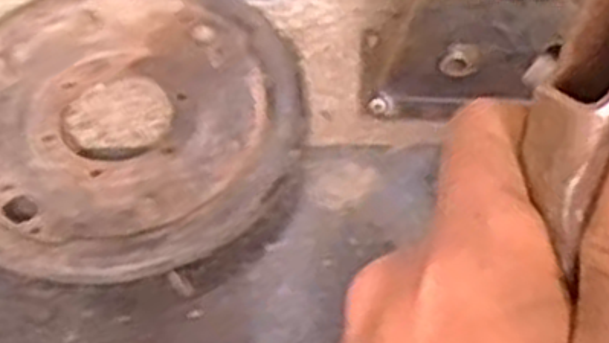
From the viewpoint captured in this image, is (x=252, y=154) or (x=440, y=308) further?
(x=252, y=154)

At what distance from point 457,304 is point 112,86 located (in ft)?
2.451

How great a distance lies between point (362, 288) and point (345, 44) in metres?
0.735

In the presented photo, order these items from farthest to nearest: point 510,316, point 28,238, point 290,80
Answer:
point 290,80 → point 28,238 → point 510,316

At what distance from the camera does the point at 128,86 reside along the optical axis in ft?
3.042

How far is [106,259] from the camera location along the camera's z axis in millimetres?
793

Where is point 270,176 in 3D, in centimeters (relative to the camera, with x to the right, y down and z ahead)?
(-2.5, 0.3, 83.4)

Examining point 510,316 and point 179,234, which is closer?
point 510,316

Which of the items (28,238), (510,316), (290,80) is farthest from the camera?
(290,80)

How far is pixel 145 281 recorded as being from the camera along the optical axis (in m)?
0.818

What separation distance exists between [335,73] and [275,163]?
0.139m

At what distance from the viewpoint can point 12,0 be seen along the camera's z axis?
97.9 centimetres

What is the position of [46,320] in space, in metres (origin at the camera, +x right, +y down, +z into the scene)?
(-0.185, 0.107, 0.799)

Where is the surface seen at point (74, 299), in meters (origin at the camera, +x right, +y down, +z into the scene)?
(-0.167, 0.093, 0.808)

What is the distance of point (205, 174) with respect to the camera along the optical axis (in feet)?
2.763

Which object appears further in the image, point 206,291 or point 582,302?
point 206,291

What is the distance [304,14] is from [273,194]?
0.711 ft

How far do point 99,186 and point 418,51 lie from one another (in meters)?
0.272

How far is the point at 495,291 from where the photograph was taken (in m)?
0.211

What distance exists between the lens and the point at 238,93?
89.0cm

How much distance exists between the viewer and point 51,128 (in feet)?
2.886

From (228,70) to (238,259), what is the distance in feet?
0.541

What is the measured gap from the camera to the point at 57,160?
85.0cm
